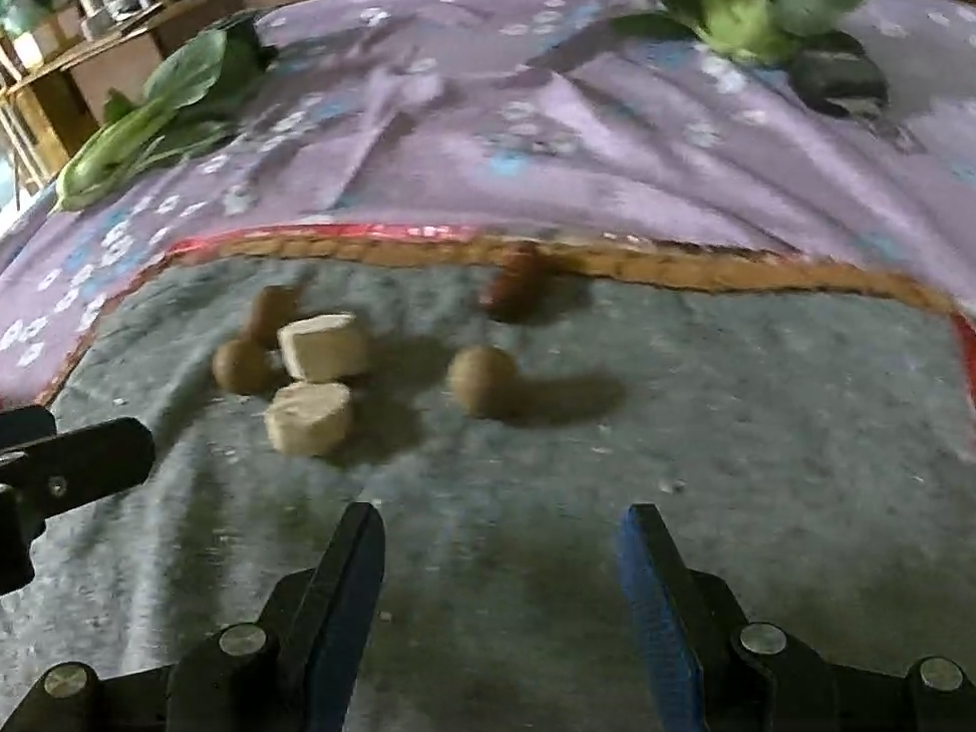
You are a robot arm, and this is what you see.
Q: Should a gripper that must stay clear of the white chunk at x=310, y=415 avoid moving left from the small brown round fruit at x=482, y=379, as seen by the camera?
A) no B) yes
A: B
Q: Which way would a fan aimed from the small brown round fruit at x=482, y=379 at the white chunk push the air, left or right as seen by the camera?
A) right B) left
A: B
